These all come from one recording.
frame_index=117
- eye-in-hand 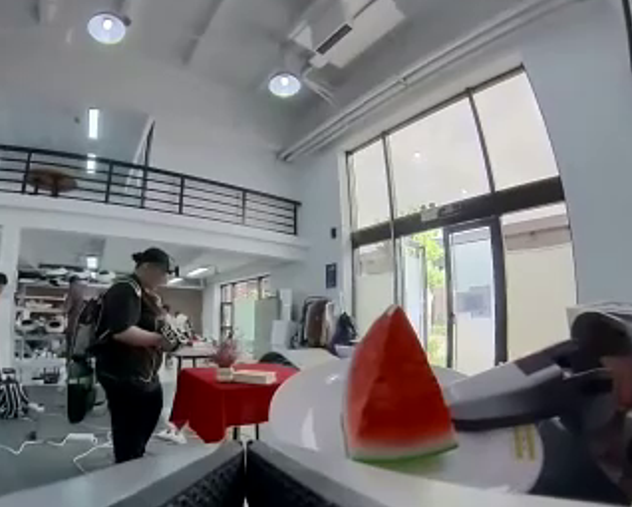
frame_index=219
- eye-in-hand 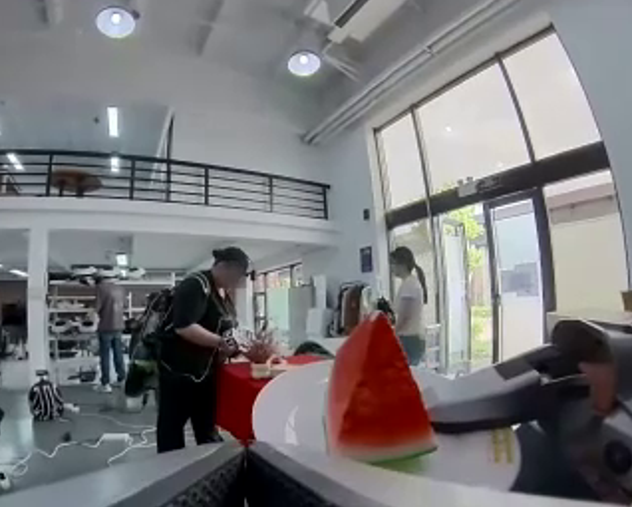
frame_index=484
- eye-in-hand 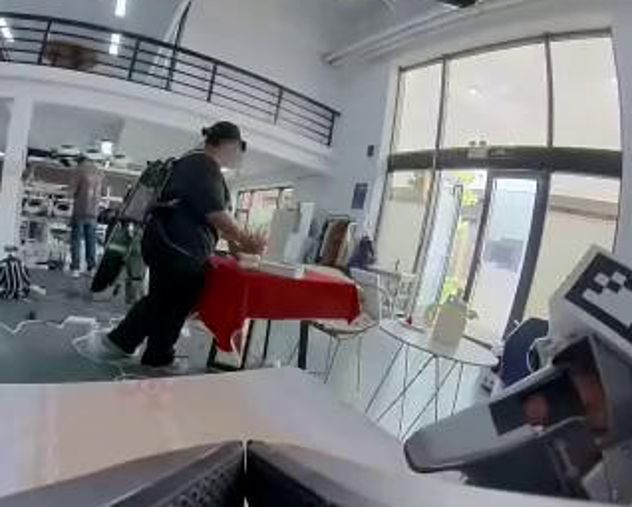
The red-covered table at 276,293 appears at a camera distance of 137 centimeters.
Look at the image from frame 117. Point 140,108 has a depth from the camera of 477 centimeters.
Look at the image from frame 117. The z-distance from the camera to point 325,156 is 626 centimeters.
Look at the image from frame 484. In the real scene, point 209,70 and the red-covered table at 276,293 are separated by 458 centimeters, point to point.
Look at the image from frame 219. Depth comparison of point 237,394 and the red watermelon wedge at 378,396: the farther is point 237,394.
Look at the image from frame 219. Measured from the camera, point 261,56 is 535 centimeters away.
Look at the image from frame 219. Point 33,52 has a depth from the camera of 340 centimeters.
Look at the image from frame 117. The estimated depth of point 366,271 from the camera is 556 centimeters.
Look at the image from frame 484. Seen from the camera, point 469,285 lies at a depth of 415 centimeters.
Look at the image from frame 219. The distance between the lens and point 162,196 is 470 centimeters.
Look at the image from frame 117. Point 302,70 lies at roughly 503 centimeters from the camera.
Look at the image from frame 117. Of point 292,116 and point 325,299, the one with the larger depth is point 292,116.
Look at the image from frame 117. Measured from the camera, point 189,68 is 523 centimeters away.
